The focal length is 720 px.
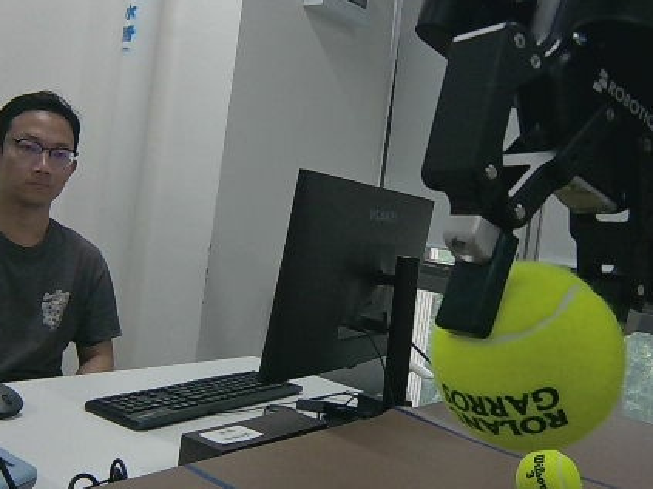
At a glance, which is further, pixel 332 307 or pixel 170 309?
pixel 170 309

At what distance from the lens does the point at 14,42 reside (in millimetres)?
2334

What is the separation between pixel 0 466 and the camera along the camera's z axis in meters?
0.661

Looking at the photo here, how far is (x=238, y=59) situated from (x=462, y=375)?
2269 millimetres

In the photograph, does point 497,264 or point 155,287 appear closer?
point 497,264

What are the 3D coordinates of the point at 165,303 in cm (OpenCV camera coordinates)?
(-54.7, 19.9, 246.7)

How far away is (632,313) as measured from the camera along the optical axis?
28.3 centimetres

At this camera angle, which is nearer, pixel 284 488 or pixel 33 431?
pixel 284 488

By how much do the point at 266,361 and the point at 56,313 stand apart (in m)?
0.825

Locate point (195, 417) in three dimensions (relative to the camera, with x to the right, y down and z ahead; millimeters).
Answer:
(-229, 303, 1273)

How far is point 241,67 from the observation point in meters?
2.401

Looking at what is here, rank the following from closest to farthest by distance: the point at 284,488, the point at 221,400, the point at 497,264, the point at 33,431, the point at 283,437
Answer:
the point at 497,264, the point at 284,488, the point at 283,437, the point at 33,431, the point at 221,400

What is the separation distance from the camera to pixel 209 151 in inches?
94.51

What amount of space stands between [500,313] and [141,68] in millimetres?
2453

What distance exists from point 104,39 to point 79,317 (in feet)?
4.111

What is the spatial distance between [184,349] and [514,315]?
7.445ft

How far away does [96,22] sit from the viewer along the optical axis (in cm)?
253.6

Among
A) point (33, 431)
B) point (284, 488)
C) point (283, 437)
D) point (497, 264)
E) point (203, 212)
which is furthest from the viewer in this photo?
point (203, 212)

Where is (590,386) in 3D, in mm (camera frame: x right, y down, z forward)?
(84, 45, 228)

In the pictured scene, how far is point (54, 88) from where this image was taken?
8.056ft

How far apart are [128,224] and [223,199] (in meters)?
0.401

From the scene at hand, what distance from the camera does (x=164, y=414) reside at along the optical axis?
1.222m

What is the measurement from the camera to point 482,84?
0.754 feet
